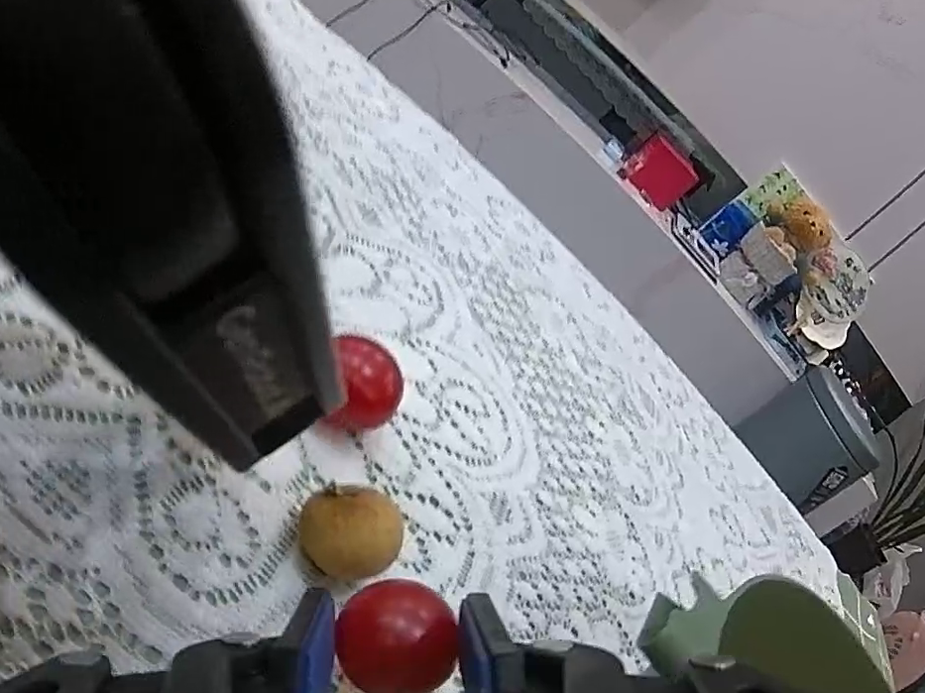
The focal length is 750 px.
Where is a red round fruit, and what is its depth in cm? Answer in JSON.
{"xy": [397, 636], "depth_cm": 14.9}
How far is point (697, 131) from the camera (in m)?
1.544
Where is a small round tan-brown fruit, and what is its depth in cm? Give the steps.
Pixel: (352, 529)
Edges: (298, 532), (404, 532)
Apparent size = 404 - 298 = 106 px
Actual size ≈ 2.8 cm
Depth = focal length × actual size / apparent size = 750 × 2.8 / 106 = 19.8 cm
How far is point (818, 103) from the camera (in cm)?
139.4
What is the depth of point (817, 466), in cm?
131.4
